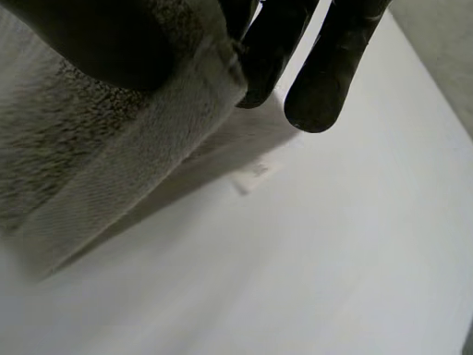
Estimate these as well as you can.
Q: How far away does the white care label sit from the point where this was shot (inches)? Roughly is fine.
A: 11
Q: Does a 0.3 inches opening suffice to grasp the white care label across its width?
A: No
